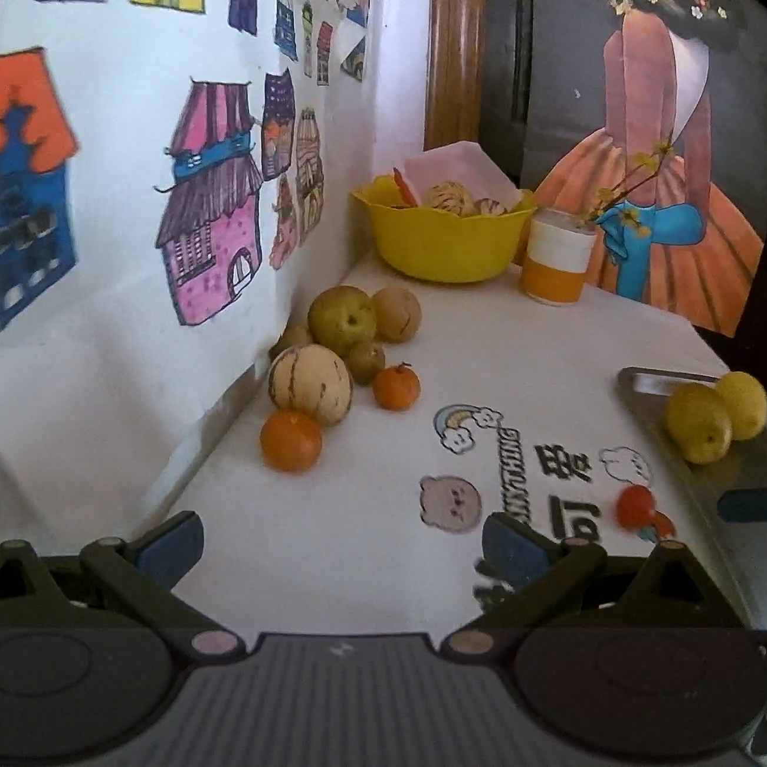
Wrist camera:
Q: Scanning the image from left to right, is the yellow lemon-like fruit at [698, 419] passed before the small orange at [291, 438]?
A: No.
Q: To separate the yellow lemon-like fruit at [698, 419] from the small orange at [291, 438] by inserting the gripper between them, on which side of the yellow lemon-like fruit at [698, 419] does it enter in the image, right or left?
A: Left.
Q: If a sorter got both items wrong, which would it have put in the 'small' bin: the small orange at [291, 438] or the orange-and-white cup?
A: The orange-and-white cup.
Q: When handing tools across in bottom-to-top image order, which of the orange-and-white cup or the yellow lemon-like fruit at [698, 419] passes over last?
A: The orange-and-white cup.
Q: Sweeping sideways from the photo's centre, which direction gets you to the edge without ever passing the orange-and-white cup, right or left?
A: Left.
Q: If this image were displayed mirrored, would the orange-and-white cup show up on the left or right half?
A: Left.
